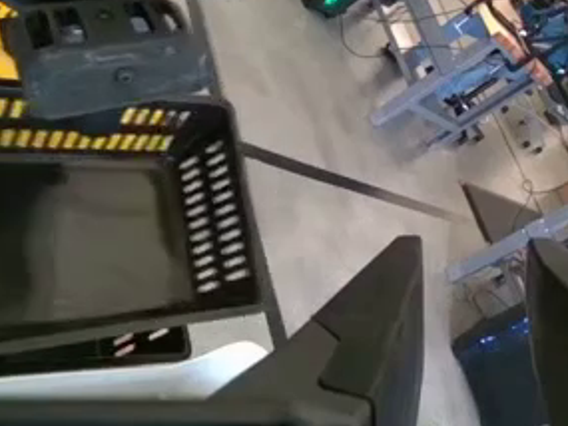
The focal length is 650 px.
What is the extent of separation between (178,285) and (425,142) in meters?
3.180

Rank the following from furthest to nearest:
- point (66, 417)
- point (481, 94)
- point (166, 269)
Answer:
1. point (481, 94)
2. point (166, 269)
3. point (66, 417)

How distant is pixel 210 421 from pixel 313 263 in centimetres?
212.8

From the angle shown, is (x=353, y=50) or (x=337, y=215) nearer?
(x=337, y=215)

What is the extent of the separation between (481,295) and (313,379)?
10.230ft

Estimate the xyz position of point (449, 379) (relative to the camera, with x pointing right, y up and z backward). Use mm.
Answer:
(637, -637, -2438)

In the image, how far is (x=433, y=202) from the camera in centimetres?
313.1

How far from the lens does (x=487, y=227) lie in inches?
134.53

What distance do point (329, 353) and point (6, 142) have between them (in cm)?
35.7

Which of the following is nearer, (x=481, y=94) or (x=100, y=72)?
(x=100, y=72)

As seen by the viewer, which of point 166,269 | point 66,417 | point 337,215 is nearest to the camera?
point 66,417

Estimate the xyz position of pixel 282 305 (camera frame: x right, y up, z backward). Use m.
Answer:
(0.004, -0.269, -1.937)

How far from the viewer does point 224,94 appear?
2.257 metres

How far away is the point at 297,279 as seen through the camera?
2051 mm

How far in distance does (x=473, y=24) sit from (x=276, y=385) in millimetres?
3262

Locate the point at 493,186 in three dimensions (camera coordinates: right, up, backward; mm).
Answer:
(1304, 164, -3862)

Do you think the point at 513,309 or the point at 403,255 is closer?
the point at 403,255

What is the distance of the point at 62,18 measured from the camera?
229 millimetres

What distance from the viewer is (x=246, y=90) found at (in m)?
2.383

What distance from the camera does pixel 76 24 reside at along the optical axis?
0.229 meters

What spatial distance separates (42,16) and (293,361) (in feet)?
0.646

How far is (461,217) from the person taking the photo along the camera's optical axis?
328.5 centimetres

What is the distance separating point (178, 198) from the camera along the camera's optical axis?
434 millimetres
